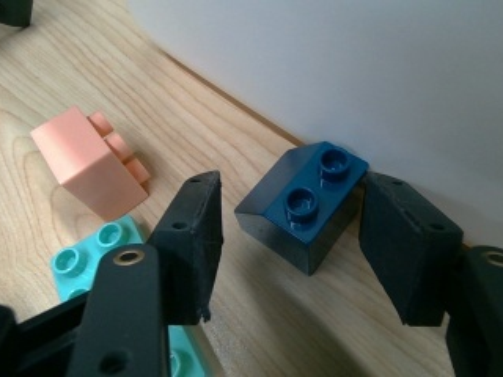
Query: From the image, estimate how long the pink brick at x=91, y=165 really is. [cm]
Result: Roughly 4.3 centimeters at its longest.
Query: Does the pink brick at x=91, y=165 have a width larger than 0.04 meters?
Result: no
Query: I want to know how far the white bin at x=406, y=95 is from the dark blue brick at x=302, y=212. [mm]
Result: Best guess: 39 millimeters.
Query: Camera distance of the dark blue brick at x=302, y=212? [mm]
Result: 94 millimeters, roughly.
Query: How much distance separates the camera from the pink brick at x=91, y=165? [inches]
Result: That's 4.4 inches.
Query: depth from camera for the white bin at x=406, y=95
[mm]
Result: The depth is 76 millimeters.
